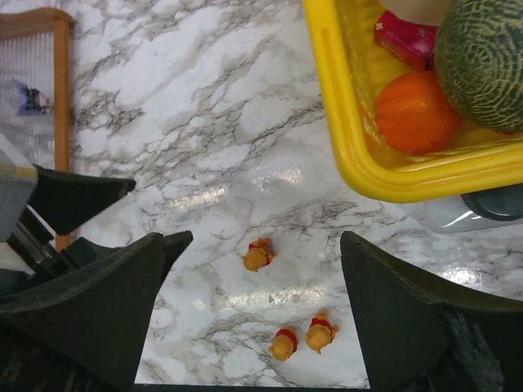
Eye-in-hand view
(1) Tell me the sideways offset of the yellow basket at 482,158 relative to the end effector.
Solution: I'd say 8.5 cm to the right.
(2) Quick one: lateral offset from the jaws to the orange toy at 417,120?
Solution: 13.8 cm to the right, roughly.
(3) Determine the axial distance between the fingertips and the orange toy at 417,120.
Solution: 14.3 cm forward.
